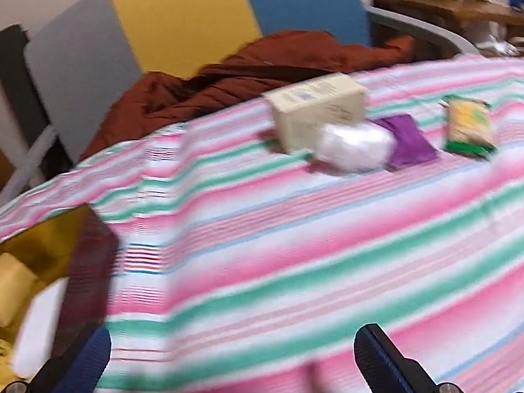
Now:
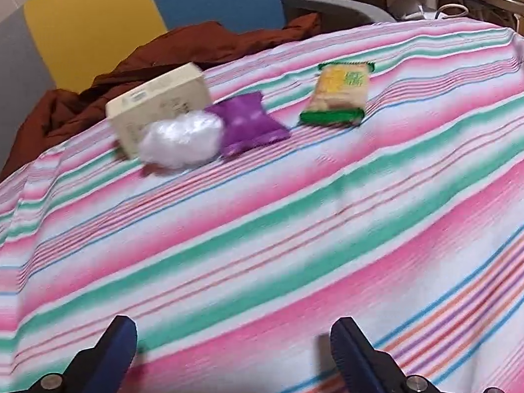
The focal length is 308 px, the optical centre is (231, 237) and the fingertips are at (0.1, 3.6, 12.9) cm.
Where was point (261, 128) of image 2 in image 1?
[420, 148]
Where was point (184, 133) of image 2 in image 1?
[362, 140]
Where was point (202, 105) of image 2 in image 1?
[359, 115]
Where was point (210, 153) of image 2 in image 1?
[379, 162]
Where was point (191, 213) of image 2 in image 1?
[384, 213]
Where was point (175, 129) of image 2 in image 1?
[353, 135]
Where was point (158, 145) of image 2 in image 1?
[338, 147]
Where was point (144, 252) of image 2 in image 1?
[340, 243]
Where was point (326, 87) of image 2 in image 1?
[461, 121]
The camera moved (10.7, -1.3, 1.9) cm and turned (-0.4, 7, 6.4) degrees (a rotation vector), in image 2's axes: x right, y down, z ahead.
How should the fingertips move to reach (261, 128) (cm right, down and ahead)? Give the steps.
Same point in image 1: (420, 148)
Lens distortion: too large to triangulate
Depth by eye ≈ 22.5 cm
Right of the camera ≈ 2.3 cm
Down from the camera ≈ -8.4 cm
Offset = (right, down, depth) - fingertips = (2.3, -8.4, 22.5) - (0.1, 3.6, 12.9) = (2.2, -12.0, 9.6) cm
Between the fingers? no
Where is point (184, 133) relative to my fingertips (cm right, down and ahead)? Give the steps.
Same point in image 1: (362, 140)
Lens distortion: too large to triangulate
Depth by eye ≈ 22.1 cm
Right of the camera ≈ -3.5 cm
Down from the camera ≈ -7.9 cm
Offset = (right, down, depth) - fingertips = (-3.5, -7.9, 22.1) - (0.1, 3.6, 12.9) = (-3.6, -11.5, 9.2) cm
Between the fingers? no
